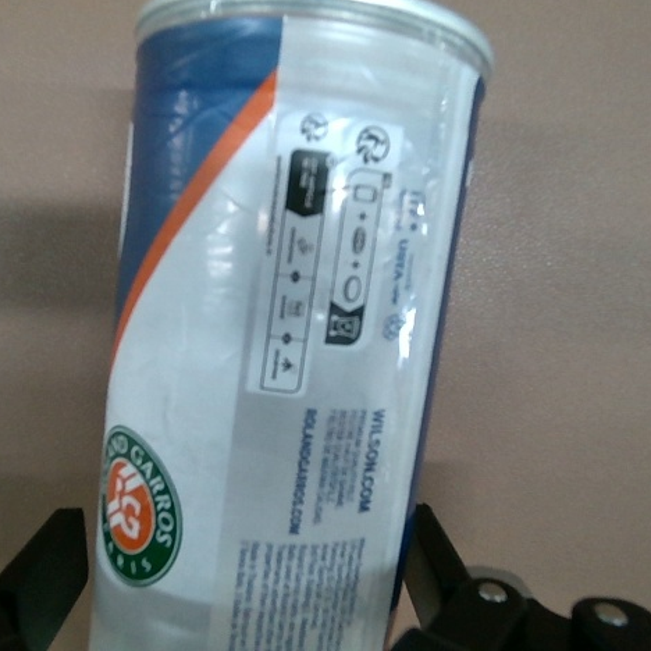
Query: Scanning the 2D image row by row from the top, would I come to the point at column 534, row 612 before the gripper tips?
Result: No
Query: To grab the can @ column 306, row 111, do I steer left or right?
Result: Right
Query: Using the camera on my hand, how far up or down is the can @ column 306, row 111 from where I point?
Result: Up: 0.102 m
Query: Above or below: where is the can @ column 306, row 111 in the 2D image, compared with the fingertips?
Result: Above
